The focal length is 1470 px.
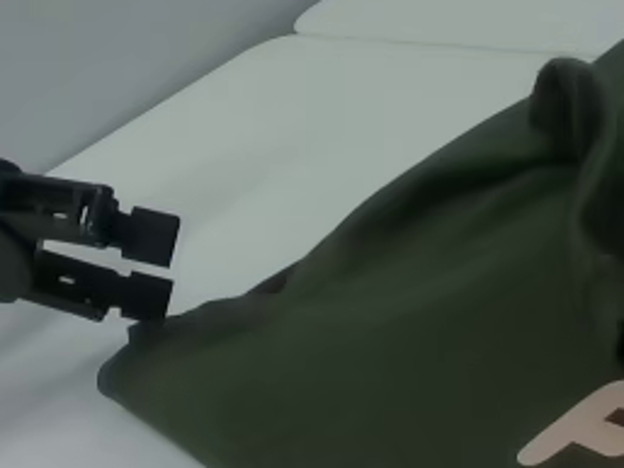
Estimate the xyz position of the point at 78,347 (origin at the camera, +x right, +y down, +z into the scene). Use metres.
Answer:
(-0.103, 0.050, 0.649)

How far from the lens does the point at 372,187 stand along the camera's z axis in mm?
668

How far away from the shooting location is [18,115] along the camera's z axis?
2.859 ft

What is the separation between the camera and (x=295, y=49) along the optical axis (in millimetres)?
898

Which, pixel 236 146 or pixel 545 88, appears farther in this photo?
pixel 236 146

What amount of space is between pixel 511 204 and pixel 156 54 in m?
0.394

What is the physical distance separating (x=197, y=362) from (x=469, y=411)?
0.437 ft

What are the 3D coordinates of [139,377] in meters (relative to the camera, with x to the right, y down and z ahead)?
(-0.067, 0.056, 0.575)

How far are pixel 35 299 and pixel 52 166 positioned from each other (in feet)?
1.009

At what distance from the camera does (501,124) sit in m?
0.645

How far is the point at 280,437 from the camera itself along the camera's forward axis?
0.503 meters

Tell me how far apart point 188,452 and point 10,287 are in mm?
111

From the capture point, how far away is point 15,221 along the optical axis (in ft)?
1.837

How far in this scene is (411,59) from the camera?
79.7cm

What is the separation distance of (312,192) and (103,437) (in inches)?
7.03

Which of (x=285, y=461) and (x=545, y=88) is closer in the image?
(x=285, y=461)

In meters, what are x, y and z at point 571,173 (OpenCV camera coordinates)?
(0.101, -0.024, 0.576)

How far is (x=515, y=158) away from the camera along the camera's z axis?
59.6cm

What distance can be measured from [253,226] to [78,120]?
0.814ft

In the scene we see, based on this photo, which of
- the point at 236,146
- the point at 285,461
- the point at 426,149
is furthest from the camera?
the point at 236,146

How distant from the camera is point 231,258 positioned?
665 mm

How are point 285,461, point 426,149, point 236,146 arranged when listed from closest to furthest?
point 285,461, point 426,149, point 236,146
